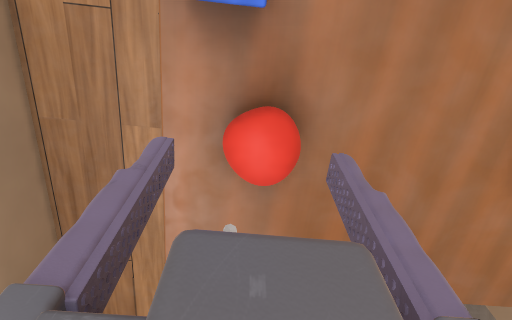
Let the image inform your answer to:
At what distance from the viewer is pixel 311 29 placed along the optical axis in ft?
0.75

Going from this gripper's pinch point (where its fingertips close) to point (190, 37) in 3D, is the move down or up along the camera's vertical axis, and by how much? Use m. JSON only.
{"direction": "up", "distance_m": 0.088}

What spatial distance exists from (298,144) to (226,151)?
0.05 metres

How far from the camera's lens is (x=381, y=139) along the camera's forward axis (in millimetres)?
267

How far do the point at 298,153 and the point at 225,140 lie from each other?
0.05 m

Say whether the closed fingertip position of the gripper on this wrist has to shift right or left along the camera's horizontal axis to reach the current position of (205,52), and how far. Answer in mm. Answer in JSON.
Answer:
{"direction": "left", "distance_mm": 35}

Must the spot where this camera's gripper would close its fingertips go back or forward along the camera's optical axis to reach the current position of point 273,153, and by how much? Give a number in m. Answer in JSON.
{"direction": "forward", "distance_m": 0.041}

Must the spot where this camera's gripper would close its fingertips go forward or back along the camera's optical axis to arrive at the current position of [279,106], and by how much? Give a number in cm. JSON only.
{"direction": "forward", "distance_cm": 8.5}

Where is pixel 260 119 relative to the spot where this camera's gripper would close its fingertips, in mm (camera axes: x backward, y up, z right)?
(-48, 27, 5)

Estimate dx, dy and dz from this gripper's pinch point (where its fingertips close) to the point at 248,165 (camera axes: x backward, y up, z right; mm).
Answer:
(-46, -4, -3)

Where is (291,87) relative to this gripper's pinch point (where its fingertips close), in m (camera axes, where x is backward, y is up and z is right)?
(-0.079, 0.056, 0.029)

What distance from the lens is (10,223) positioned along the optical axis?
1.04 m

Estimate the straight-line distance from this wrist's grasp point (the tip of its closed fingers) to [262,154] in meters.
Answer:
0.04

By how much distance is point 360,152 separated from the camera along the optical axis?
272 mm

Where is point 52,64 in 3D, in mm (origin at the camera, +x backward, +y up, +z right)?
(-1030, 307, -654)

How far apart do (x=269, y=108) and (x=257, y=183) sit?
0.05 metres

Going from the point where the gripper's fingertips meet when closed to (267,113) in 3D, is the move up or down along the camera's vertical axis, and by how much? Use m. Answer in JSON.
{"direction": "up", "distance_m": 0.032}

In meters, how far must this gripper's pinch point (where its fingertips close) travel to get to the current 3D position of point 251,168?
0.05

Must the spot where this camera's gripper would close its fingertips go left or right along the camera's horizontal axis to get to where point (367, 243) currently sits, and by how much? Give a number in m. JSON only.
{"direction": "right", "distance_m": 0.041}

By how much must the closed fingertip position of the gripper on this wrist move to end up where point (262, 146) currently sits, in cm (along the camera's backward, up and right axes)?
(-4.0, 0.9, 0.6)
